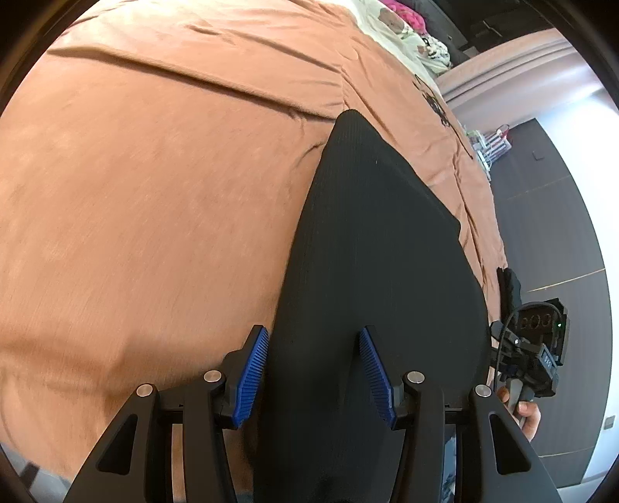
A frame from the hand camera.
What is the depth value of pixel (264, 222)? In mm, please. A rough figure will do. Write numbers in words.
one hundred twenty-four millimetres
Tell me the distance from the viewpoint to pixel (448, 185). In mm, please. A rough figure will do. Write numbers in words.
three hundred seventy millimetres
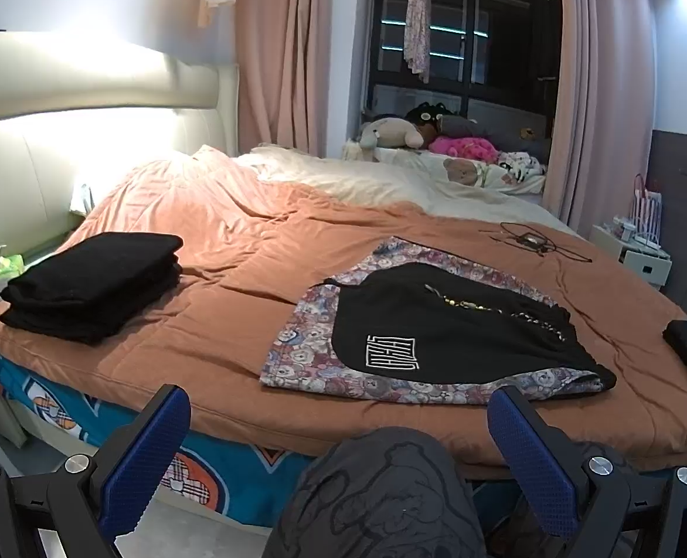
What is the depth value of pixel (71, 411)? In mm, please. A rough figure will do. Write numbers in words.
four hundred eleven millimetres
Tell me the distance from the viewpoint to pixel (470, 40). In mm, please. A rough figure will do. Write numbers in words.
two thousand one hundred sixty-four millimetres
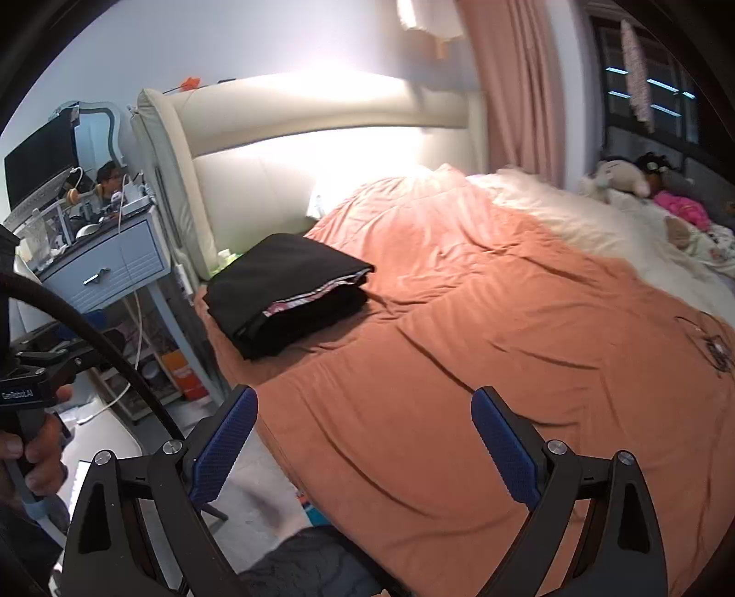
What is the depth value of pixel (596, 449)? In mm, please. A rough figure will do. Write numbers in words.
two hundred ninety-three millimetres
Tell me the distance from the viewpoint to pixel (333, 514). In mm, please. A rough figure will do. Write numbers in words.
two hundred seventy-six millimetres
